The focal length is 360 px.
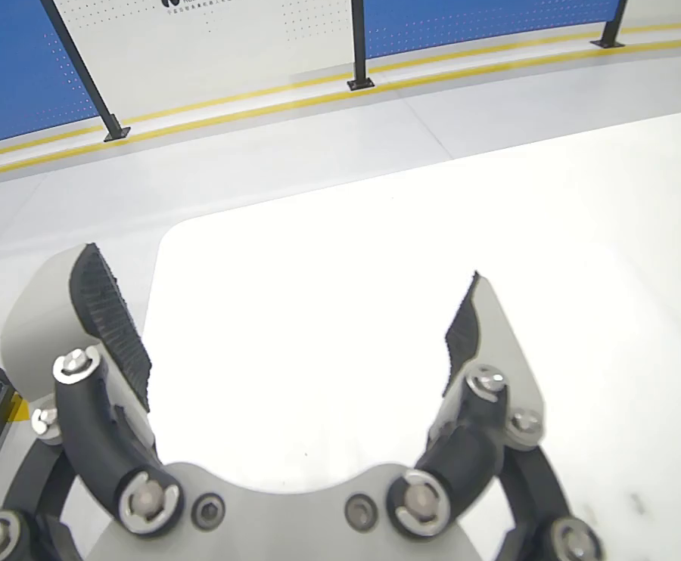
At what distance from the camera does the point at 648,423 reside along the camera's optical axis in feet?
0.64

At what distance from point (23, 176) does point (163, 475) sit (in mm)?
2529

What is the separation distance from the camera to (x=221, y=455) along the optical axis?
0.20 meters

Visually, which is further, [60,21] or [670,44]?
[670,44]

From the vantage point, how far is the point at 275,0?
65.80 inches

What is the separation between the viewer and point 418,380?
21.8 cm

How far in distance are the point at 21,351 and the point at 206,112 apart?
2.25 m

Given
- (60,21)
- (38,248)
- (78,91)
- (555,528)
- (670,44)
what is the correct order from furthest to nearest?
(670,44) > (78,91) > (60,21) > (38,248) > (555,528)

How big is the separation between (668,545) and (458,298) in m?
0.15

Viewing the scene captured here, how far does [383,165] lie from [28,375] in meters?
1.54

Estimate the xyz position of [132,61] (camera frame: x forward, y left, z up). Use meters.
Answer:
(1.732, 1.110, 1.181)

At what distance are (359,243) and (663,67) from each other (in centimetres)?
258.4

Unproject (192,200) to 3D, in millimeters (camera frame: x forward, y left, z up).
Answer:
(1470, 631, 340)

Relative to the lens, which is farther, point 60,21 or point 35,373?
point 60,21

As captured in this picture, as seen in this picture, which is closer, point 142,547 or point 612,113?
point 142,547

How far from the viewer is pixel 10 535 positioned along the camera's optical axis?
2.31 inches

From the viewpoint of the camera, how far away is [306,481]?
0.611 ft

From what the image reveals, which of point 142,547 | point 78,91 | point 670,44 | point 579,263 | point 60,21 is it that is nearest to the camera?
point 142,547

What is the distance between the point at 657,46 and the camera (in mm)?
2076

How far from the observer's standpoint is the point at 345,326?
0.25 meters

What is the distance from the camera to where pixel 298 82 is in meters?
2.01

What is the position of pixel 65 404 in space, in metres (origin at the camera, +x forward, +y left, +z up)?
(0.071, 0.059, -0.027)

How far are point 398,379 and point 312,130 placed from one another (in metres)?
1.73
